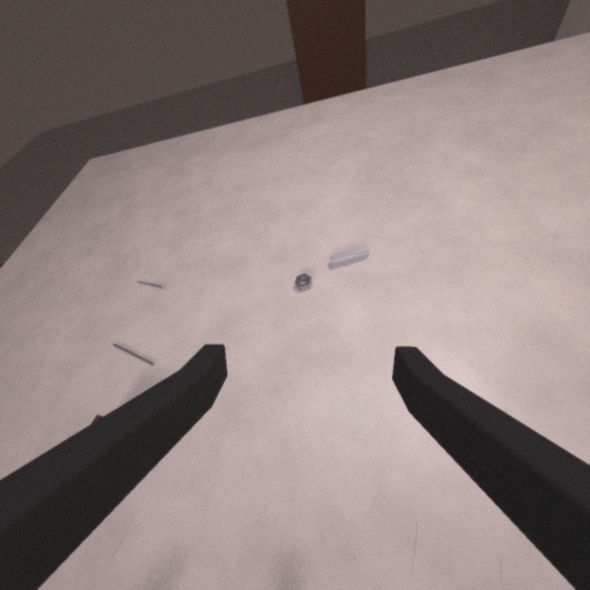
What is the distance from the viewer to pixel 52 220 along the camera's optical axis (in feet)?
2.01

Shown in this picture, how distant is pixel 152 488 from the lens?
0.25m

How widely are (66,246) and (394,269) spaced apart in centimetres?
60.6

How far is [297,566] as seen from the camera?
203 mm

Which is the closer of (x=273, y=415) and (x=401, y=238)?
(x=273, y=415)

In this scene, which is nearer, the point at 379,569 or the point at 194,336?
the point at 379,569

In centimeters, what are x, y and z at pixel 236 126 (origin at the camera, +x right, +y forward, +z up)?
(-14.6, 68.4, 41.9)

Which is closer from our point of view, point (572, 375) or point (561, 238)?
point (572, 375)

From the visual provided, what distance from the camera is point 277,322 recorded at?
1.075 feet

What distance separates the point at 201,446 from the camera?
26.6cm

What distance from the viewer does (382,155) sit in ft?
1.56

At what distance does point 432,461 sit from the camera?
220 millimetres

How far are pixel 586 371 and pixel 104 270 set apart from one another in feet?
2.04

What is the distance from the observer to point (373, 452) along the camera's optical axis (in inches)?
9.15

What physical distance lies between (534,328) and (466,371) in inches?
3.18

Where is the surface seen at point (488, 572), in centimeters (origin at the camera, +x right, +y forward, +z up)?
(12.7, 18.1, -18.3)

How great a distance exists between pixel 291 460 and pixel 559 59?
2.758ft

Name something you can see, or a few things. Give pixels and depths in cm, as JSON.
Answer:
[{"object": "plug", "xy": [348, 257], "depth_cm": 34.4}, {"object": "nut", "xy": [301, 279], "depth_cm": 35.2}]
